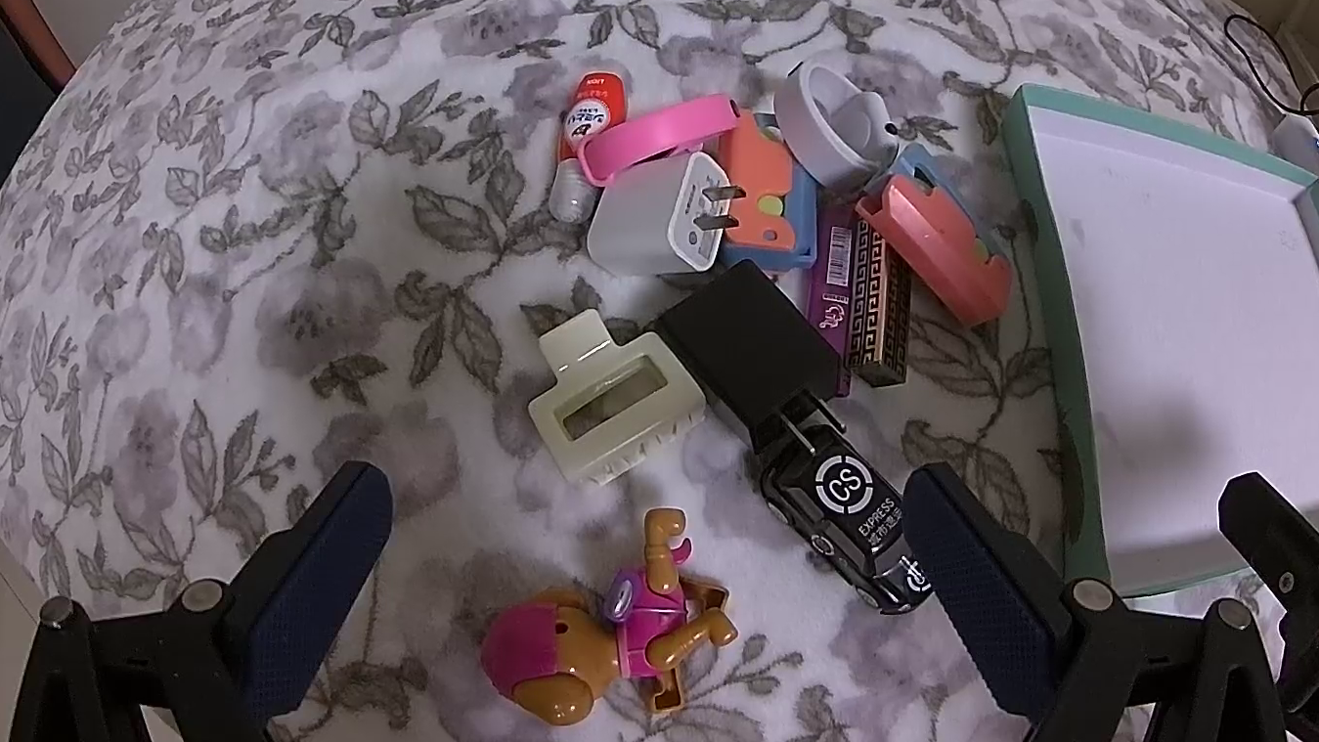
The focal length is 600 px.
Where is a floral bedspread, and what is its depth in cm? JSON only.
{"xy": [275, 247], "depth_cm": 26.0}
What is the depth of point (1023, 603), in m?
0.06
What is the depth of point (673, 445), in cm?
20.7
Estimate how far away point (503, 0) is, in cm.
31.9
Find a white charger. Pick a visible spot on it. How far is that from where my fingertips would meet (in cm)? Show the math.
Where the fingertips would meet: at (643, 452), depth ≈ 13.1 cm
White charger: at (660, 217), depth ≈ 20.4 cm
Forward = object depth - fingertip depth = 20.4 - 13.1 = 7.3 cm
Right of the fingertips ≈ 0.6 cm
Down from the fingertips ≈ -6.2 cm
Straight-line distance = √(forward² + right² + down²) = √(7.3² + 0.6² + (-6.2)²) = 9.6 cm
